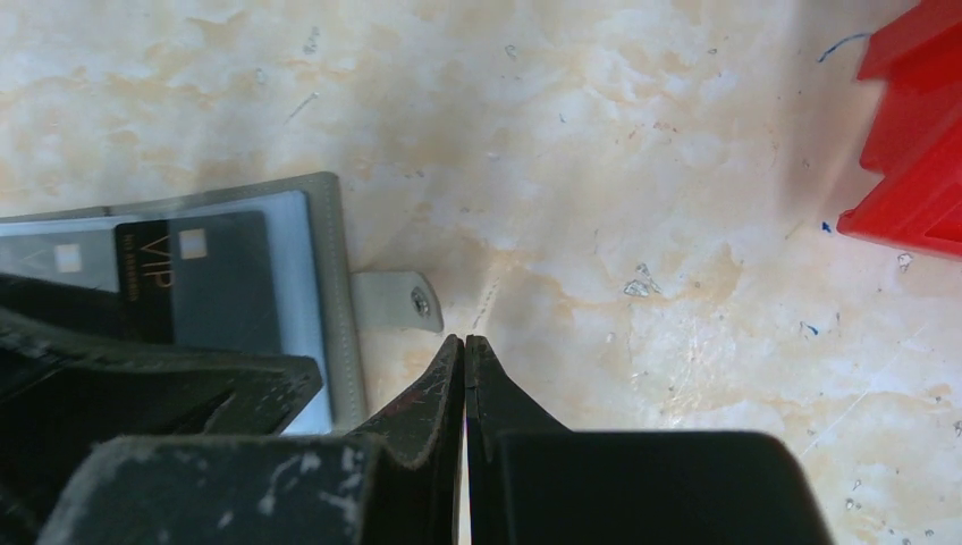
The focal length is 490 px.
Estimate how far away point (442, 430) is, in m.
0.08
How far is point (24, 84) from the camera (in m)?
0.22
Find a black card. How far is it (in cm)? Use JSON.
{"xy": [195, 277], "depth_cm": 18.8}
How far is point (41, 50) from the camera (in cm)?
21.3
